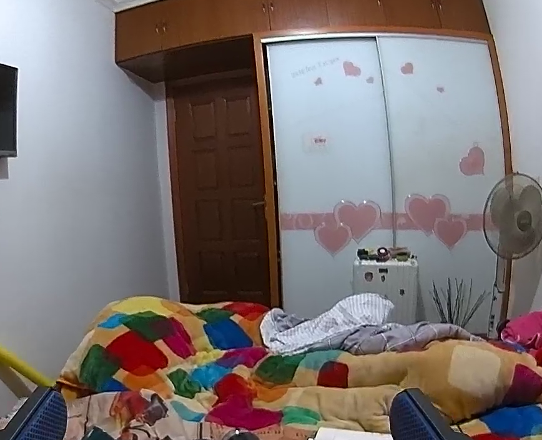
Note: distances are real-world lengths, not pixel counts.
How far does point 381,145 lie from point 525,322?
137.1 cm

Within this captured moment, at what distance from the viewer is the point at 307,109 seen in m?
2.368

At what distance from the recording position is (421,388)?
76.0 centimetres

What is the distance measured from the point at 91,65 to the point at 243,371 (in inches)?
86.14

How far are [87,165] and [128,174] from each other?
1.705ft

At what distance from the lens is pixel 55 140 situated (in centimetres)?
186.3

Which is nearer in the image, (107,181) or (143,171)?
(107,181)

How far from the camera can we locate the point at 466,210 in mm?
2193

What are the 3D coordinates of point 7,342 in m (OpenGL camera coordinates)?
(-1.180, -0.513, -1.374)

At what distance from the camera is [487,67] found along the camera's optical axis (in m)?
2.115

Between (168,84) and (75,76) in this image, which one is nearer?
(75,76)

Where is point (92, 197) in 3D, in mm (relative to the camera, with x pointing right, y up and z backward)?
(-1091, 167, -2206)

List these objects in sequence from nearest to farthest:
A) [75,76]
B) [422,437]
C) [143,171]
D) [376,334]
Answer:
[422,437]
[376,334]
[75,76]
[143,171]

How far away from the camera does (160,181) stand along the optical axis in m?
3.192

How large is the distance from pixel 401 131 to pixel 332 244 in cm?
83.4

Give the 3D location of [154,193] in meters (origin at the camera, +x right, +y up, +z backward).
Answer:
(-0.953, 0.233, -3.098)

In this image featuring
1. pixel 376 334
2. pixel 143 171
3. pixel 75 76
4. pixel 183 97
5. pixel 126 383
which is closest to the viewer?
pixel 126 383

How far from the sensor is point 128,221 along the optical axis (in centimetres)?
265.8

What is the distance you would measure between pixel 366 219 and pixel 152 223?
66.32 inches

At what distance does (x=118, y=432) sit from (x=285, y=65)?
7.448 feet

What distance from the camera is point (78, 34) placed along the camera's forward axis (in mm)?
2055

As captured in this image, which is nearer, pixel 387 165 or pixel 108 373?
pixel 108 373

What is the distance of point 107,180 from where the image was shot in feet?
7.855
